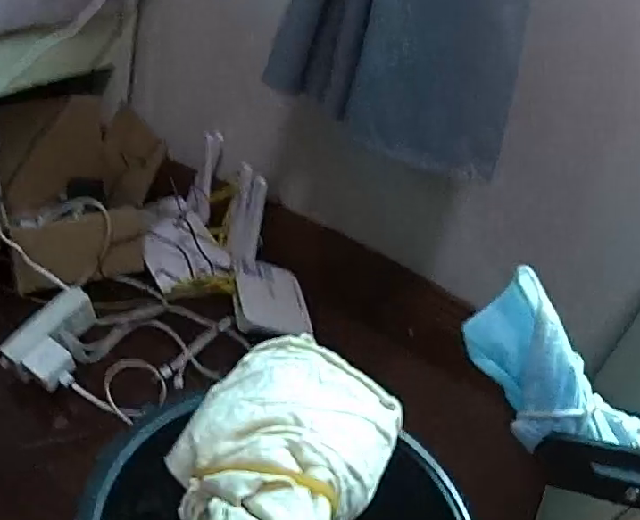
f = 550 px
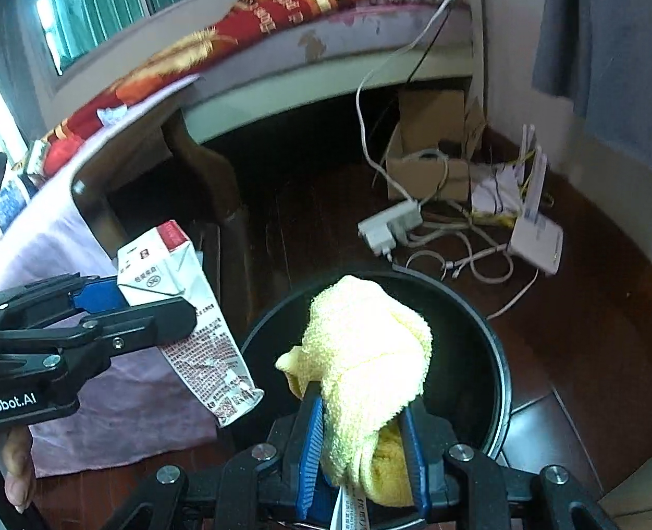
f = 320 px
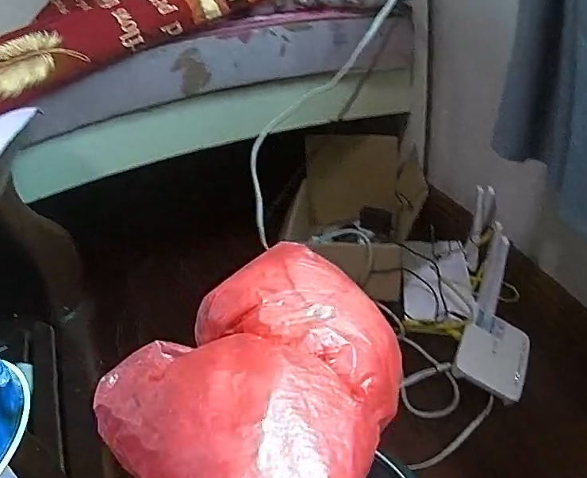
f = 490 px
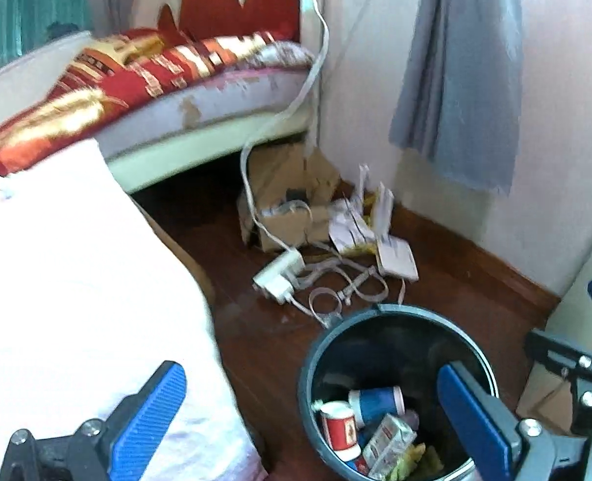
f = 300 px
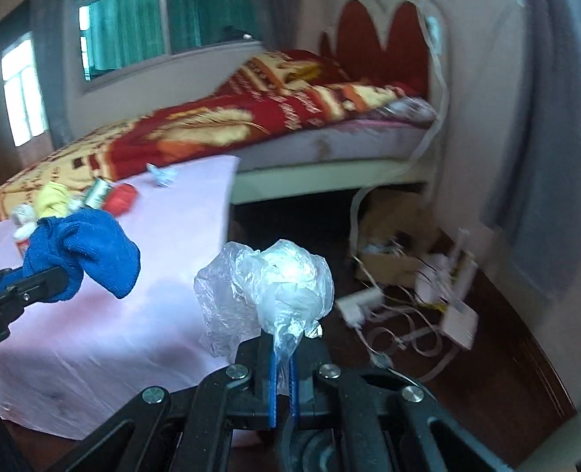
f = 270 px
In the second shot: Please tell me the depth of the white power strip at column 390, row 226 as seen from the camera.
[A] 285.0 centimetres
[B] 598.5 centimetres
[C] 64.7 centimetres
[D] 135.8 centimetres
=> C
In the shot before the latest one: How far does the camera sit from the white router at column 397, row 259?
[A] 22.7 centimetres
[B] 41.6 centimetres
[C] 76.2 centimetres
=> C
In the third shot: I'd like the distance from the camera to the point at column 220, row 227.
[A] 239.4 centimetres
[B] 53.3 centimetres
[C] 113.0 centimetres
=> C
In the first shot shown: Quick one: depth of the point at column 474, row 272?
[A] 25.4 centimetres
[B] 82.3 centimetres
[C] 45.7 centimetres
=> B
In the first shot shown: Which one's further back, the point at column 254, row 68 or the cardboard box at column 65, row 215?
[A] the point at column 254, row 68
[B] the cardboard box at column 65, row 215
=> A
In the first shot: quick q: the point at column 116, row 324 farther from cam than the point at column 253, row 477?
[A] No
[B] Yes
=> B
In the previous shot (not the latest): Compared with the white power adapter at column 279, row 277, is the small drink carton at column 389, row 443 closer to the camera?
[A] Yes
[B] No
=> A
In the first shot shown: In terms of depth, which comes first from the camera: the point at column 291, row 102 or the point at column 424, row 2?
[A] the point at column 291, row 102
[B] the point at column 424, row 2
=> B
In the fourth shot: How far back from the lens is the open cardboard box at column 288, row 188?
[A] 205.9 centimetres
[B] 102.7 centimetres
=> B
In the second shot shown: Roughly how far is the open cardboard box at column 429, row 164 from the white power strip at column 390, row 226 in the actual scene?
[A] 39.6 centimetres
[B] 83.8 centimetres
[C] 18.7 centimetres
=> C
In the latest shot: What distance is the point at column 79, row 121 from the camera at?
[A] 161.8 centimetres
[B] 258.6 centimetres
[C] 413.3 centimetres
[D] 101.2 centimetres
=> A
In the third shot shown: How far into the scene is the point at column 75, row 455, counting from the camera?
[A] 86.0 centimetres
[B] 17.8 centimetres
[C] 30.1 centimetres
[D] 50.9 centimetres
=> D
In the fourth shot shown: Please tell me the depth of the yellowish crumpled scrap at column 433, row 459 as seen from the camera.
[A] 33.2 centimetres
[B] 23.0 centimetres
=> A
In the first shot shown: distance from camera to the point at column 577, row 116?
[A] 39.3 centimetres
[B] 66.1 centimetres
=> B
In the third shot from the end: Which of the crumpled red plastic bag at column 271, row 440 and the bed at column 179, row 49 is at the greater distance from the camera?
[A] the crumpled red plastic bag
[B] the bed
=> B
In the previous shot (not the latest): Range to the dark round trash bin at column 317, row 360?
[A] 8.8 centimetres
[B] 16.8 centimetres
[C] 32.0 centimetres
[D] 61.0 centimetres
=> C
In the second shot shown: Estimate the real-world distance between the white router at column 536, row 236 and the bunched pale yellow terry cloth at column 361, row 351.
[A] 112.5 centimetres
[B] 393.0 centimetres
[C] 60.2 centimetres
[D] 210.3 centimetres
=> C
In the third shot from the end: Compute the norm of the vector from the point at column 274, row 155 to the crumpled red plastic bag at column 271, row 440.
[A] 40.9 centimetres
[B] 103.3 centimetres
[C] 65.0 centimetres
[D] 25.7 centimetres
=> B
